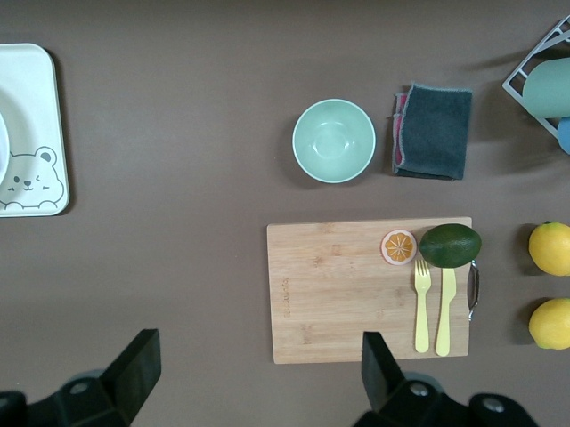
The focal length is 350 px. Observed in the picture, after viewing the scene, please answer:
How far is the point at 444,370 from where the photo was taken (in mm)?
592

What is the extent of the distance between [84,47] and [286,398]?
2.209 feet

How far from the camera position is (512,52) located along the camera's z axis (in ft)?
1.747

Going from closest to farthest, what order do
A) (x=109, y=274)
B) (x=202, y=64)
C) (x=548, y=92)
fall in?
(x=548, y=92) → (x=202, y=64) → (x=109, y=274)

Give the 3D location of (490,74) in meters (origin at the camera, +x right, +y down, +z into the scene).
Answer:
(0.319, -0.222, 0.537)

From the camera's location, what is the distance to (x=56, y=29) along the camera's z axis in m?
0.538

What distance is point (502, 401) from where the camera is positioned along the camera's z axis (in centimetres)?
9.5

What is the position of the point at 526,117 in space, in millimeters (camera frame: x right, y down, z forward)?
(382, -155, 543)

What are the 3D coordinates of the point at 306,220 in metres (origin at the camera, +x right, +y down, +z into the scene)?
(0.032, 0.009, 0.567)

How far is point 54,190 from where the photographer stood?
56.0cm

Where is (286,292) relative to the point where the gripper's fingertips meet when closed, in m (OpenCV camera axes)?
(0.009, 0.067, 0.403)

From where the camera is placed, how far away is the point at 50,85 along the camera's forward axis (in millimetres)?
541

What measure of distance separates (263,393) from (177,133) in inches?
18.39

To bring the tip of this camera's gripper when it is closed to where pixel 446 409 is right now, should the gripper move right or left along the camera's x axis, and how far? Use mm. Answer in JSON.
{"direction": "right", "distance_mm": 58}

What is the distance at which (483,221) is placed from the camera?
0.563 m

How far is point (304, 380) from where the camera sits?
597 mm

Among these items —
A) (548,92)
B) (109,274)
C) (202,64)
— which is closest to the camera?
(548,92)

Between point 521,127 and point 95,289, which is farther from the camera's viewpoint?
point 95,289

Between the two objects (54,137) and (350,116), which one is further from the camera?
(54,137)

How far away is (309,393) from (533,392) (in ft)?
1.280

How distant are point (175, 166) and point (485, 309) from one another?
570mm

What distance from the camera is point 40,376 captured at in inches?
23.69

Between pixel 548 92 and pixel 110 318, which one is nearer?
pixel 548 92

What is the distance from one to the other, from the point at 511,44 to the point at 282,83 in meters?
0.361

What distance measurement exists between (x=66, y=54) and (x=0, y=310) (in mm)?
447

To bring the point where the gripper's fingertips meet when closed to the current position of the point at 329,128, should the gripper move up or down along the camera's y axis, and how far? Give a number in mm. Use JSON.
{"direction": "up", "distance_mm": 193}

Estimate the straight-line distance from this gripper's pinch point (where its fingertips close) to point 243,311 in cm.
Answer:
43.9
